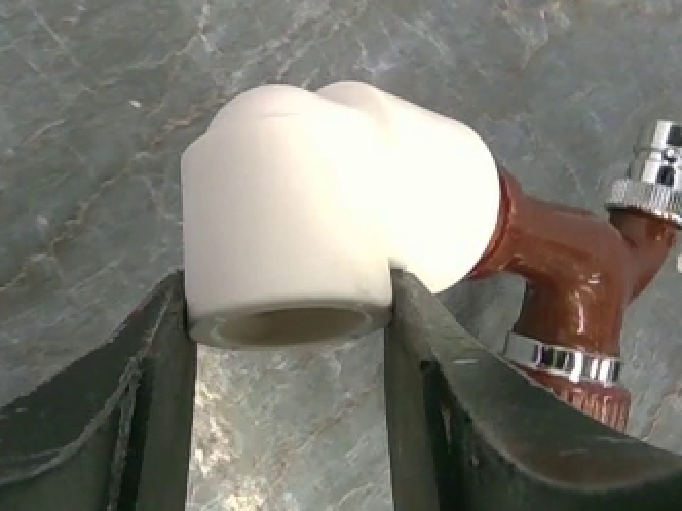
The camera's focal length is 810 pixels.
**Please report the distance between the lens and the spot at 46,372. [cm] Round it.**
19cm

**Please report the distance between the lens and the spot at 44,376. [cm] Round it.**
19cm

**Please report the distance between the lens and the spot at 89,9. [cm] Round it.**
21cm

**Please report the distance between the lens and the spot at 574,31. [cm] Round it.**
28cm

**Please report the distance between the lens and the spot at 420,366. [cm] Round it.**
10cm

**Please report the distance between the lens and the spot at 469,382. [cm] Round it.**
10cm

